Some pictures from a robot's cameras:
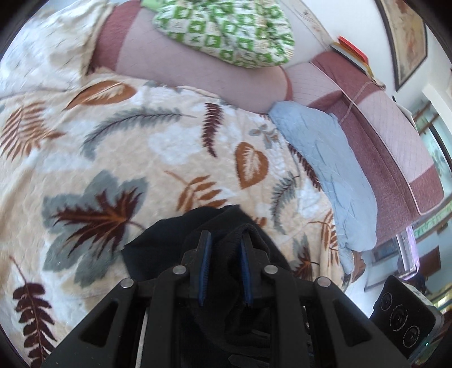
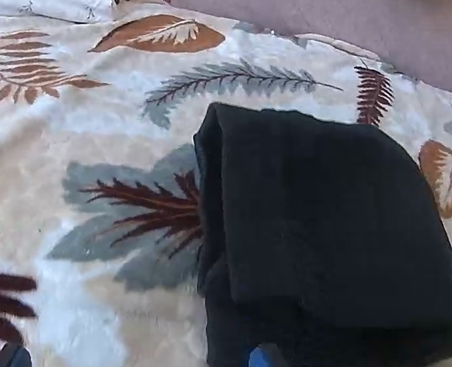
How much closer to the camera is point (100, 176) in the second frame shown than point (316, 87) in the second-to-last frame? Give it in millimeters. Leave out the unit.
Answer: 380
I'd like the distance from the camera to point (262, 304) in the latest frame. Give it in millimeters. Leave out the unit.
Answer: 203
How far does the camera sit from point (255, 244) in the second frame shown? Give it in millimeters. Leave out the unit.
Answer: 214
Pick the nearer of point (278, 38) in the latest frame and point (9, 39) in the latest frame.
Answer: point (9, 39) in the latest frame
